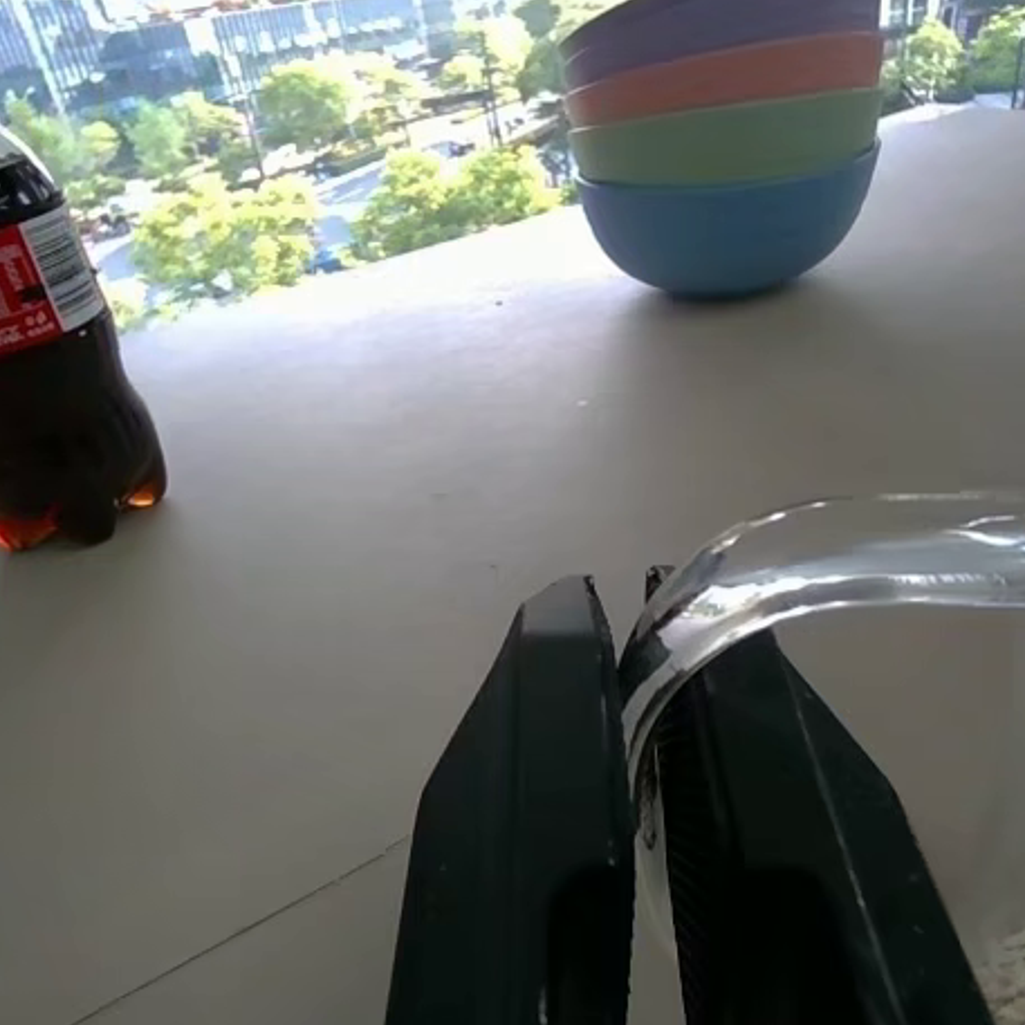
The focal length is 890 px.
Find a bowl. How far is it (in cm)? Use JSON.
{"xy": [687, 238], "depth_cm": 37.6}
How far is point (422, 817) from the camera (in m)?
0.066
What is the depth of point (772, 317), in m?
0.369
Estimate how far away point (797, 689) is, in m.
0.073
